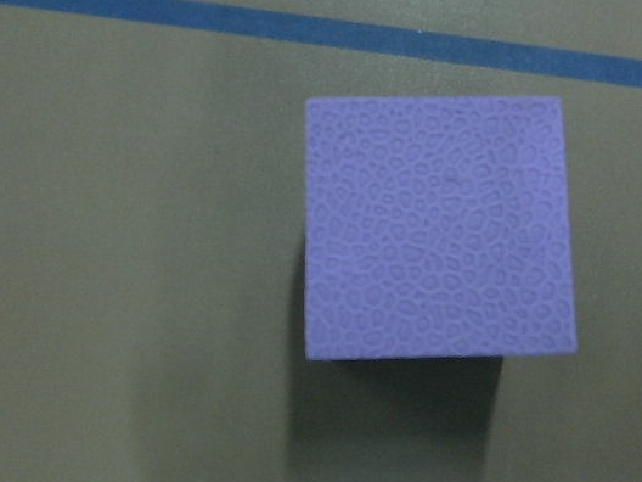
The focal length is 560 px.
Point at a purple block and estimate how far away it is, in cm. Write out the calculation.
Position in the image: (439, 227)
Endpoints: (306, 228), (569, 227)
Size in pixels = sqrt((569 - 306)**2 + (228 - 227)**2) = 263 px
Real size ~ 6.0 cm
Depth = focal length * real size / size in pixels = 560 * 6.0 / 263 = 12.8 cm
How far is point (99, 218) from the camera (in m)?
0.187
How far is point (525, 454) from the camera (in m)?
0.182
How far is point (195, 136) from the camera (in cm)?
19.0
